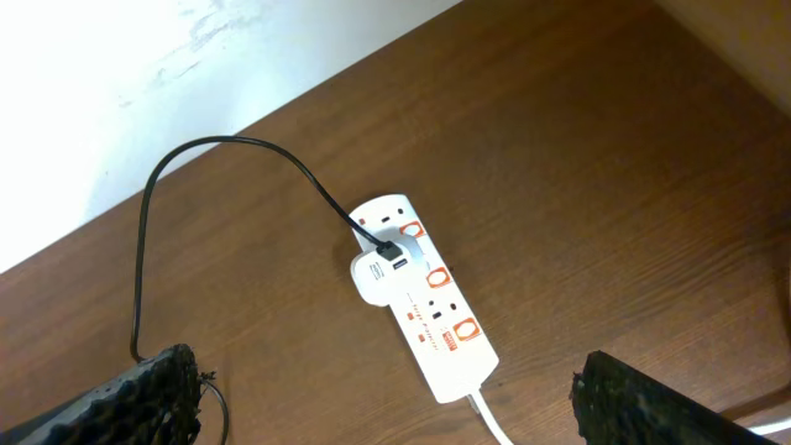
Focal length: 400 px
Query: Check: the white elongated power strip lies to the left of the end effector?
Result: No
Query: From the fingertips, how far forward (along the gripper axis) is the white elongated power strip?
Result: 202mm
